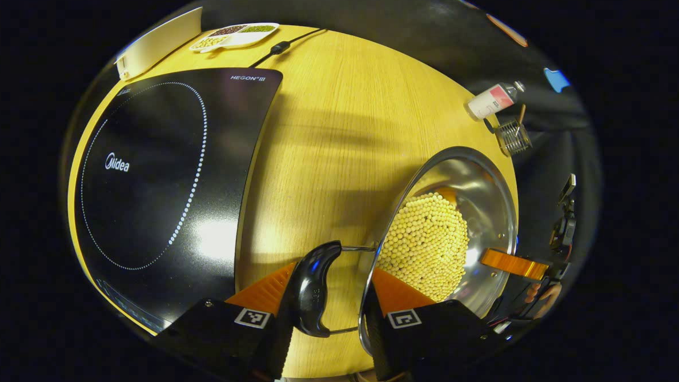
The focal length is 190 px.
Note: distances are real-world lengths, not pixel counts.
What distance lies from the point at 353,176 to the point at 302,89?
13.1 cm

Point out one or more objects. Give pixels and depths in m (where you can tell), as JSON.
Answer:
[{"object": "divided dish", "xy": [236, 35]}, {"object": "cord", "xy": [284, 45]}, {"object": "wooden table", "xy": [330, 125], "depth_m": 0.183}, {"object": "bottle", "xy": [493, 100]}, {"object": "induction cooktop", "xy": [159, 176]}, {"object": "wire rack", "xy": [513, 137]}]

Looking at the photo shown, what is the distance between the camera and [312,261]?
0.095 metres

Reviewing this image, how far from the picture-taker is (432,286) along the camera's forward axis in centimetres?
17.1

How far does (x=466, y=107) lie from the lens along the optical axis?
0.984 feet

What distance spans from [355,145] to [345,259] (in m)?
0.131

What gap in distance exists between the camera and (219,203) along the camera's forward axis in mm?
100

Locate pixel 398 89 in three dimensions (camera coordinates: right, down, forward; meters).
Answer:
(0.095, -0.180, 0.234)

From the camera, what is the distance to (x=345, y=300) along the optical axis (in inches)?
5.99

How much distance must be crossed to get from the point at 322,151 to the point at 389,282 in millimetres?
142

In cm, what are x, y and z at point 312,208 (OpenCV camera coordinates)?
(-2.4, 1.7, 16.0)

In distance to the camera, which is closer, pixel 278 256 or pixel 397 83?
pixel 278 256

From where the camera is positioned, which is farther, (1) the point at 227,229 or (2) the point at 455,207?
(2) the point at 455,207

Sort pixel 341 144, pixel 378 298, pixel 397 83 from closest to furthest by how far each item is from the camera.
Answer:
1. pixel 378 298
2. pixel 341 144
3. pixel 397 83

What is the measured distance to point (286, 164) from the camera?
159 mm

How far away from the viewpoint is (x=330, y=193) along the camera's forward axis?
167 mm

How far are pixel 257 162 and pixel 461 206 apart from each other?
244mm

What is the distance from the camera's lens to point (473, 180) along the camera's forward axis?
17.2 cm
